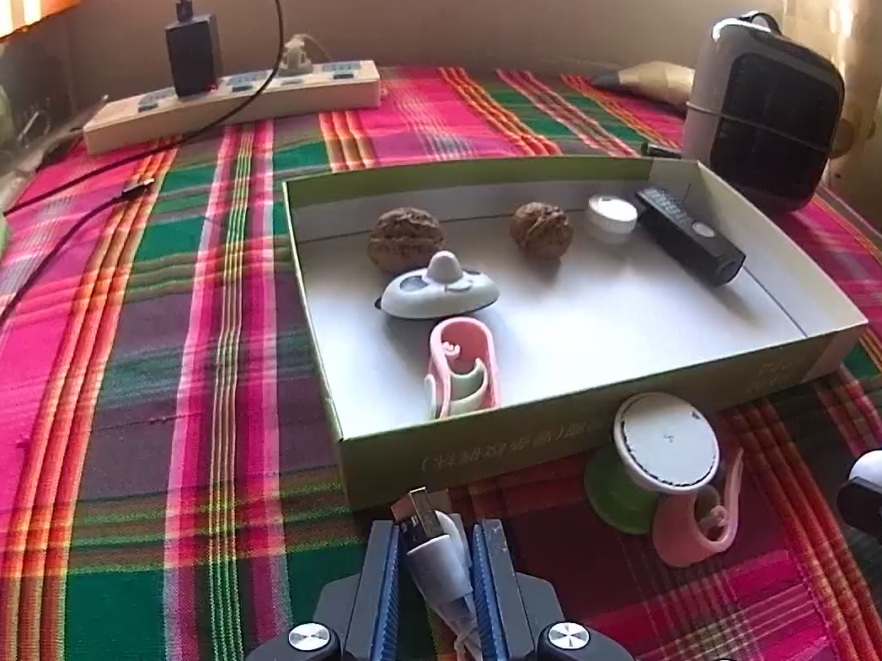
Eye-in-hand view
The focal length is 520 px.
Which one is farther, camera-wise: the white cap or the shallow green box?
the white cap
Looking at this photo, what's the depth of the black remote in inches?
9.0 inches
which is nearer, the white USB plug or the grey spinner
the white USB plug
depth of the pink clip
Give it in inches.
6.8 inches
